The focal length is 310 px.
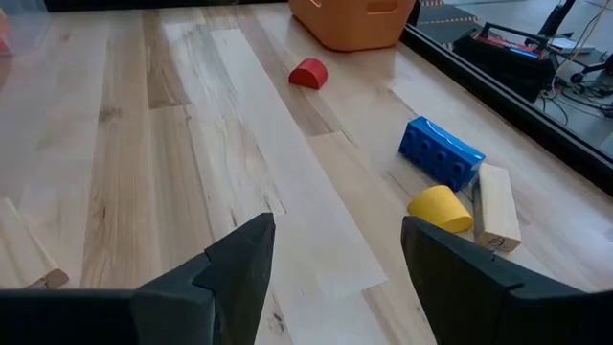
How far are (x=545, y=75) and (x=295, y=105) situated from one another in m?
1.90

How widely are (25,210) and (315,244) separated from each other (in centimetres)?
20.0

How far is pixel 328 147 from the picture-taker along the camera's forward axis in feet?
0.93

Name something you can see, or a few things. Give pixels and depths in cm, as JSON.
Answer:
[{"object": "blue brick", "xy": [441, 151], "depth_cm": 25.0}, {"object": "tan block", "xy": [498, 203], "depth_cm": 22.9}]

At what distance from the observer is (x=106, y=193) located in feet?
0.74

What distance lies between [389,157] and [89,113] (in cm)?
28.2

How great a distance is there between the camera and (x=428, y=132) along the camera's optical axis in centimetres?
25.7

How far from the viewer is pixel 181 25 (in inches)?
17.78

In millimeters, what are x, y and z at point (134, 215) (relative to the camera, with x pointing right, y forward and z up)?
(-123, 216, -28)

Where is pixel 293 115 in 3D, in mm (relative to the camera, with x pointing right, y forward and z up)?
(-18, 314, 60)

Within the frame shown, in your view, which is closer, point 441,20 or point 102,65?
point 102,65

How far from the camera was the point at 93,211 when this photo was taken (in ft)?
0.70

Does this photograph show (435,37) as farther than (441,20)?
No

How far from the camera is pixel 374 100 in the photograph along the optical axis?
347 mm

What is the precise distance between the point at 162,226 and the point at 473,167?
0.23 meters

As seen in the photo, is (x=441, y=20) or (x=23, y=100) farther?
(x=441, y=20)

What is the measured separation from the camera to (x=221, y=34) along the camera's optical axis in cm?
44.1

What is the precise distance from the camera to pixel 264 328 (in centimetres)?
17.0
